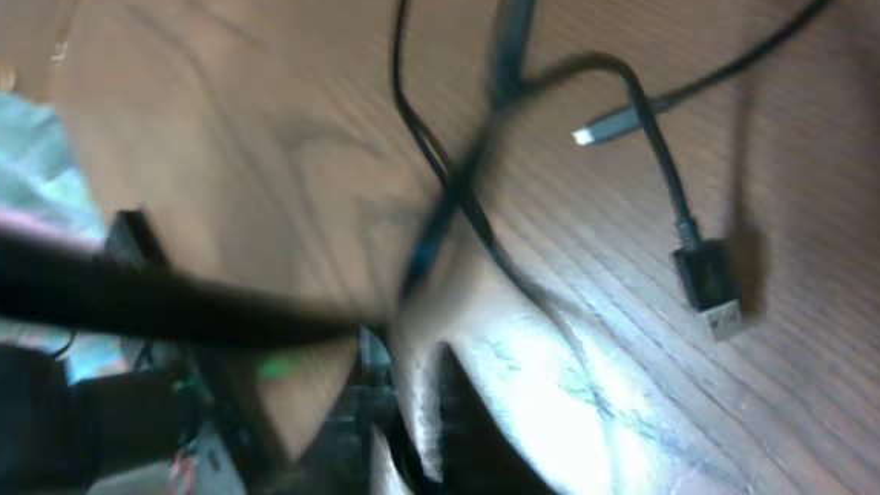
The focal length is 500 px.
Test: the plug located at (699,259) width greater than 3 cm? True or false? False
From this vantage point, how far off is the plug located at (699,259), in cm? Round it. Roughly 18 cm
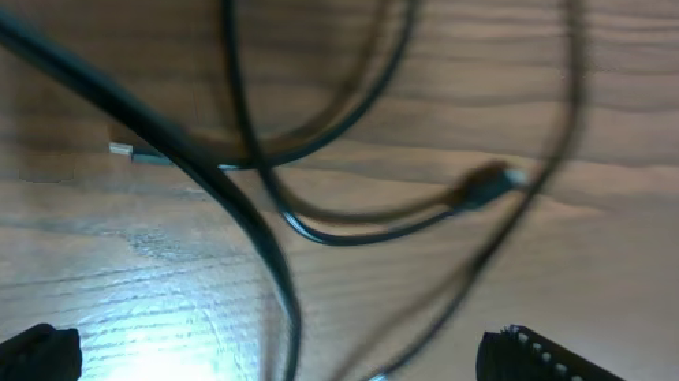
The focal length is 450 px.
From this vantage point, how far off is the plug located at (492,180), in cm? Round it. Roughly 18 cm
